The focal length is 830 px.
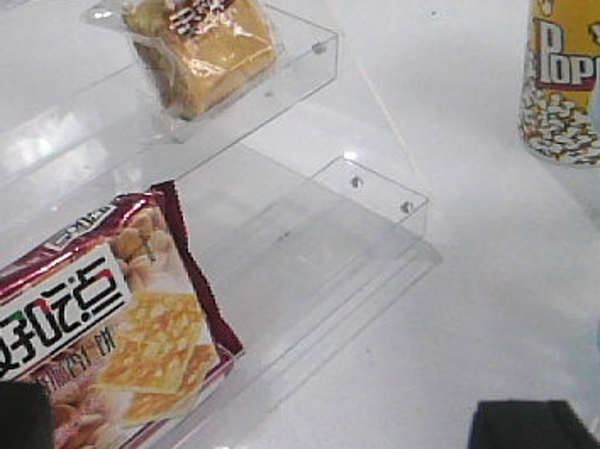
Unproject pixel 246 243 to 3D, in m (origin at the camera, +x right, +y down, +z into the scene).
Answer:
(-0.037, 0.013, 0.578)

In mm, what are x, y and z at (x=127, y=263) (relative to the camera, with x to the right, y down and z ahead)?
(-85, 19, 407)

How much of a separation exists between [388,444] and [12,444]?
0.377 meters

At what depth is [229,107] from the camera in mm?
497

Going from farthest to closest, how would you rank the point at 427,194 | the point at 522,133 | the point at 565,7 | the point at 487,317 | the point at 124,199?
the point at 522,133 → the point at 427,194 → the point at 565,7 → the point at 487,317 → the point at 124,199

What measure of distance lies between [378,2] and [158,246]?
19.52 inches

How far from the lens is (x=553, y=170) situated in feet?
2.051

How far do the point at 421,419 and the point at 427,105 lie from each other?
1.029ft

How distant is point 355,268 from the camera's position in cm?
55.5

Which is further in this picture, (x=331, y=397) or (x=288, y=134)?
(x=288, y=134)

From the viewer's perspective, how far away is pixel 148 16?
47.0cm

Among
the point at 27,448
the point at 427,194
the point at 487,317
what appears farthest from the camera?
the point at 427,194

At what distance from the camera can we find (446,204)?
601 millimetres

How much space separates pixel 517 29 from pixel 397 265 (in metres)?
0.332

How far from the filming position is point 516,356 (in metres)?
0.494

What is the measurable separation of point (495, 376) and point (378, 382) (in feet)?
0.221

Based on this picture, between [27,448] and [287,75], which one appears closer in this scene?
[27,448]

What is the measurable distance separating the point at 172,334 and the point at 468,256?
8.74 inches

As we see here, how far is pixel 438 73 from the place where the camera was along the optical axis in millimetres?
732

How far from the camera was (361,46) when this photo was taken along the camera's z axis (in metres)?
0.772

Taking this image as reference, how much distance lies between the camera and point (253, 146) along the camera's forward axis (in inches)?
26.13

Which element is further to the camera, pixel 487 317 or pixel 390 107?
pixel 390 107

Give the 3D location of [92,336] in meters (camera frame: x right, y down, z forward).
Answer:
(-0.101, 0.054, 0.398)
